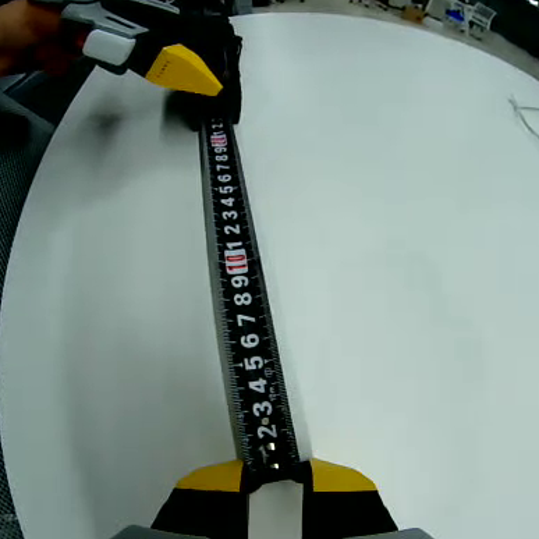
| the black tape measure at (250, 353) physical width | 2.3 cm |
